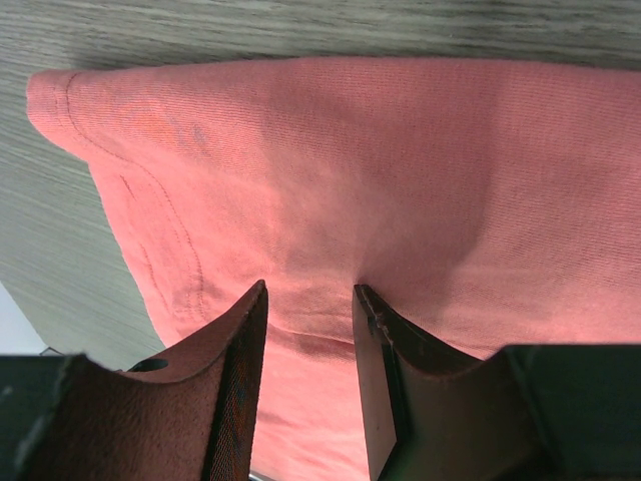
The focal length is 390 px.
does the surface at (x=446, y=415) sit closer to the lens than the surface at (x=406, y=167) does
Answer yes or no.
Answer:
yes
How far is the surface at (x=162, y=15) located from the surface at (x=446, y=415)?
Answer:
13.8 centimetres
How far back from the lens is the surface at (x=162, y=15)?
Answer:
12.4 centimetres
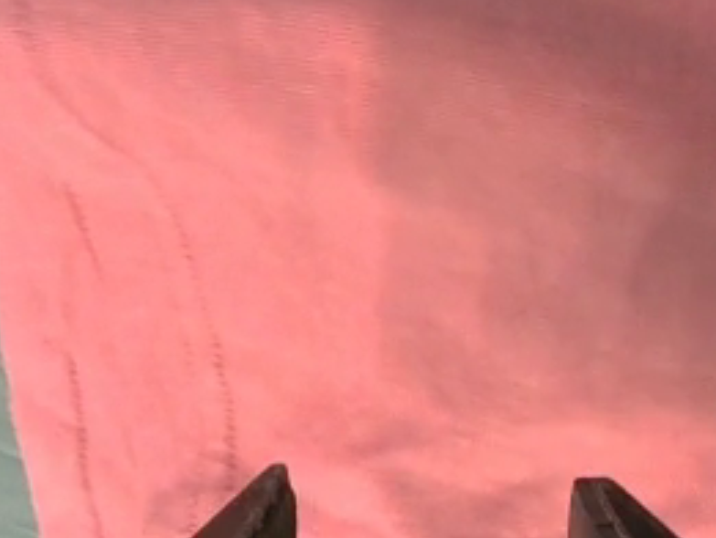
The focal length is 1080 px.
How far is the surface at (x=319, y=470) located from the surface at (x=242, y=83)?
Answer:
8.4 centimetres
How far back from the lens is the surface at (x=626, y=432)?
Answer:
17.1 centimetres
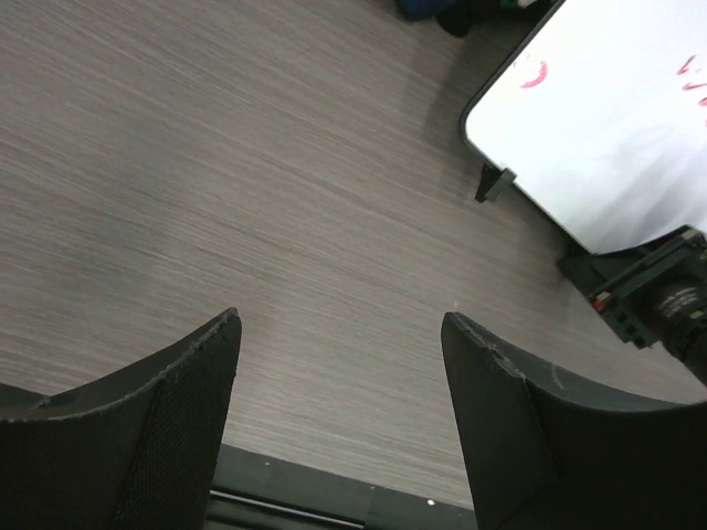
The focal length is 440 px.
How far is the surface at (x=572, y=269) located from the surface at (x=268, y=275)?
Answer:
29.9 centimetres
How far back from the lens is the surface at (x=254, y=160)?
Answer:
36.4 centimetres
